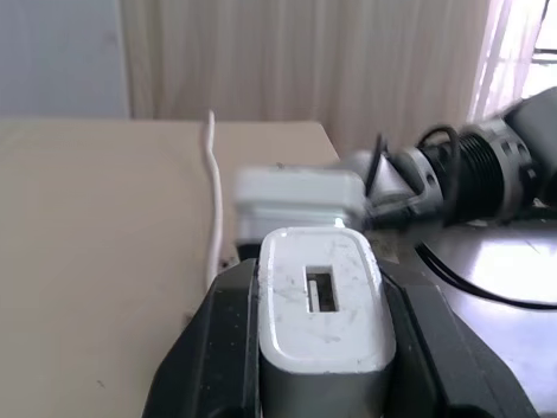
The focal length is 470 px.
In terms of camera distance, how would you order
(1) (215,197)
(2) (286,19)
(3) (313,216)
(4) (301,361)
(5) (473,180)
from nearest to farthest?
(4) (301,361)
(3) (313,216)
(5) (473,180)
(1) (215,197)
(2) (286,19)

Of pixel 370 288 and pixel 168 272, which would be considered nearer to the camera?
pixel 370 288

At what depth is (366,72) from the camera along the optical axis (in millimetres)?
1307

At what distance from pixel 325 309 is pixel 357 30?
1.276m

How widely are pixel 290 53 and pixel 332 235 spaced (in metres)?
1.212

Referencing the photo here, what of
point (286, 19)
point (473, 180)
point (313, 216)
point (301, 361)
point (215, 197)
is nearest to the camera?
point (301, 361)

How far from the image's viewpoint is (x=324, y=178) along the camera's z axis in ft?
0.551

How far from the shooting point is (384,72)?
4.325 ft

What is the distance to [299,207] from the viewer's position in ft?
0.529

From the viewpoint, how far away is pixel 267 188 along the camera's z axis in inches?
6.44

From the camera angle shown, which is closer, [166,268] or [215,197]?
[166,268]

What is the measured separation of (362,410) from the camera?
73 millimetres

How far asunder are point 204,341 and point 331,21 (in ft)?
4.143

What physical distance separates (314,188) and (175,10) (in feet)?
3.692

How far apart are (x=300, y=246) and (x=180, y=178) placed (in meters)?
0.404

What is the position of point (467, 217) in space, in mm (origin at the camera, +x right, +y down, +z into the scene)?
(117, 5, 292)

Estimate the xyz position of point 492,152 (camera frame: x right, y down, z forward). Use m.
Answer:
(0.127, -0.034, 0.282)

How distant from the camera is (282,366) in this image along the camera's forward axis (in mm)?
68

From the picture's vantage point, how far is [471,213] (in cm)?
29.1

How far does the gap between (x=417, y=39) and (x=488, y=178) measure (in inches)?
44.93

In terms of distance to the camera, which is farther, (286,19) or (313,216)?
(286,19)

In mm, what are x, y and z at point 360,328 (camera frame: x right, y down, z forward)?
(13, 19, 74)

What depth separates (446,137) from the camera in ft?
0.987
